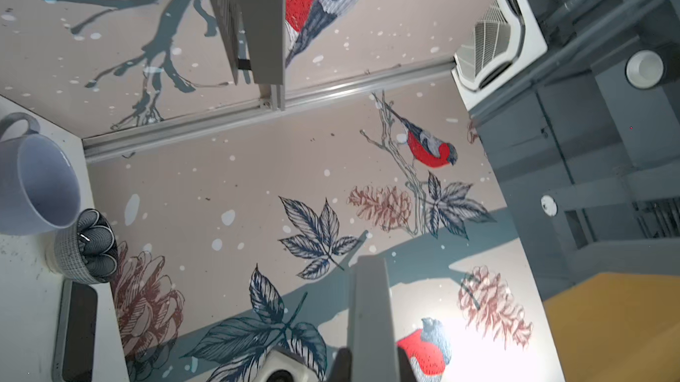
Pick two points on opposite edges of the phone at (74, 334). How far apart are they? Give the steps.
Real size ≈ 5.8 cm
Opposite edges: (57, 333), (94, 336)
Size in the image = √((94 − 57)² + (336 − 333)²) = 37 px
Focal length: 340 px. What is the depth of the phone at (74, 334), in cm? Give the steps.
Distance from the camera = focal length × real size ÷ size in the image = 340 × 5.8 ÷ 37 = 53.3 cm
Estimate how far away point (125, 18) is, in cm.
47.9
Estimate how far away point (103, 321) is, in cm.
60.0
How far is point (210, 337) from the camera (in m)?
0.727
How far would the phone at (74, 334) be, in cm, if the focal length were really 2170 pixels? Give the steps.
Distance from the camera = focal length × real size ÷ size in the image = 2170 × 5.8 ÷ 37 = 340.2 cm
